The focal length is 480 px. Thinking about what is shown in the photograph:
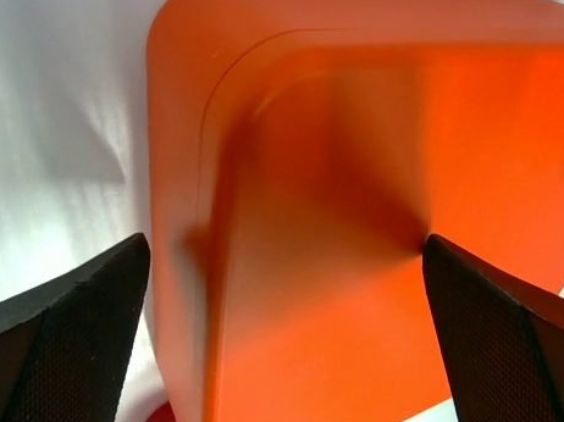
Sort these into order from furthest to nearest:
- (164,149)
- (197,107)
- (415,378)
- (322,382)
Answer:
(415,378) > (322,382) > (164,149) > (197,107)

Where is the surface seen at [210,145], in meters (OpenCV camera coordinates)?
(-0.015, -0.014, 0.102)

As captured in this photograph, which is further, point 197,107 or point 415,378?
point 415,378

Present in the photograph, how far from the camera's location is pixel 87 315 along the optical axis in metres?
0.103

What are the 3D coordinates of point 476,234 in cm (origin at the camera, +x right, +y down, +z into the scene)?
(6.3, 0.8, 15.4)

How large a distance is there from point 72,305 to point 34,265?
0.080 metres

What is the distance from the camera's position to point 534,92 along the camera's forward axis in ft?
0.419

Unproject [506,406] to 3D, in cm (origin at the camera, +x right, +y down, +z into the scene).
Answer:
(4.4, 3.8, 9.3)

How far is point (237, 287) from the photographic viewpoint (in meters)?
0.117

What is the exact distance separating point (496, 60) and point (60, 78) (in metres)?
0.117

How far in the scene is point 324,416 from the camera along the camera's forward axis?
0.175m

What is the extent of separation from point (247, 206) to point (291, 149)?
16mm

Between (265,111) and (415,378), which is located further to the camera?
(415,378)

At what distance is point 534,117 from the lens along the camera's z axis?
0.134m

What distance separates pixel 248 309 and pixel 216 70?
0.060 meters

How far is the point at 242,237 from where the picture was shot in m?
0.109

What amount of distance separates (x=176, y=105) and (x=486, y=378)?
0.096m

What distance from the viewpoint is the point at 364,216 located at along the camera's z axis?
123 mm

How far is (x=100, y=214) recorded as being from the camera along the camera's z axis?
0.542 ft

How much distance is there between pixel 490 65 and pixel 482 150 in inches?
1.02

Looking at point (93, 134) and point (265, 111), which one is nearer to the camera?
point (265, 111)

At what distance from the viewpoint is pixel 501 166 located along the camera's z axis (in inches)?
5.50

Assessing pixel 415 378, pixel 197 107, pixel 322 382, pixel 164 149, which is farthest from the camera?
pixel 415 378
